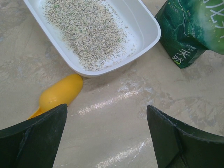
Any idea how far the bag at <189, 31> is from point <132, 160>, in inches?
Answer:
~13.5 in
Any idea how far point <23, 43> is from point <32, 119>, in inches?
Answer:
~13.0 in
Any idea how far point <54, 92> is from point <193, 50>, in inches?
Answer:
~14.5 in
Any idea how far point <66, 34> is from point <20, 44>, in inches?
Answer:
~4.7 in
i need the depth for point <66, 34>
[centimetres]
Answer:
Around 38.2 cm.
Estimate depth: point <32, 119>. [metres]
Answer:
The depth is 0.099 m.
